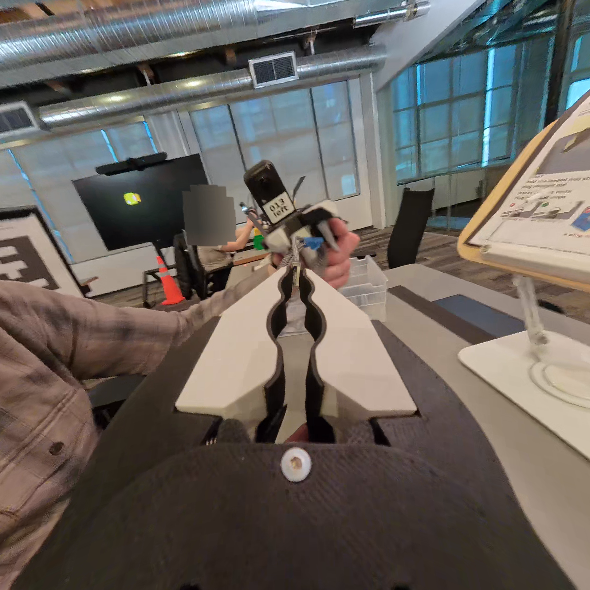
Q: how far away is point (435,512) from the camera in this shot
(in cm) Number only.
A: 4.4
Q: In this picture, how far from the camera is point (496,80), in cm? Number only.
A: 446.8
Q: Tell me the distance from the camera to point (348,288). (in cm) Number only.
A: 50.8
Q: Tell me how far it is between point (348,288) and point (291,571). (in cm) Number only.
A: 48.7
Q: What's the range from the camera to point (291,571), in cm? Number only.
A: 3.8
Q: What is the depth value of point (308,43), in cm? Number only.
A: 374.0
Q: From where this photo was taken, how far away is point (549,536), in cm? Number only.
A: 20.3
